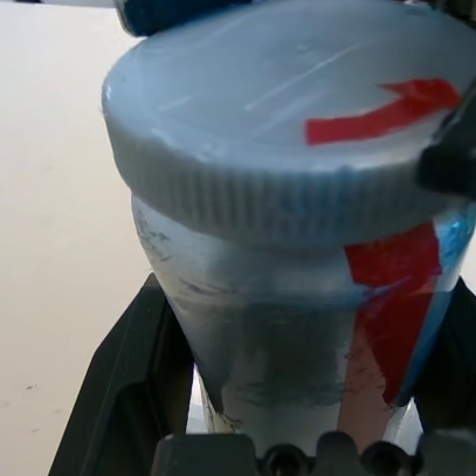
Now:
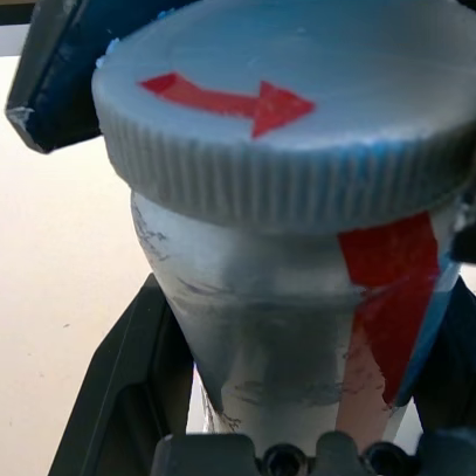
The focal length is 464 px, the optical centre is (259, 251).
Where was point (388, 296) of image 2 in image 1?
on the gripper
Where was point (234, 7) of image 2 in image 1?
moved
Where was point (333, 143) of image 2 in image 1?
moved
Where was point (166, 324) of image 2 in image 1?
on the gripper
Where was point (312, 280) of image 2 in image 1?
moved
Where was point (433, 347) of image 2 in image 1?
on the gripper
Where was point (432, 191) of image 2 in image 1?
on the gripper
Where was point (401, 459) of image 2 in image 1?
on the gripper
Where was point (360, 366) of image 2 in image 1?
on the gripper
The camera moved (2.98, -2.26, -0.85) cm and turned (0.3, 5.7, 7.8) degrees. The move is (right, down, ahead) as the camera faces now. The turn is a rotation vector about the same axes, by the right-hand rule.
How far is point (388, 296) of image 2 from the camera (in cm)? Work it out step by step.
Same point in image 1: it moves with the camera, so can't triangulate
Depth by eye ~ 6.5 cm
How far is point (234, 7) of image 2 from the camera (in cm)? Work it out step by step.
Same point in image 1: it moved, so can't triangulate
Depth by eye ~ 7.4 cm
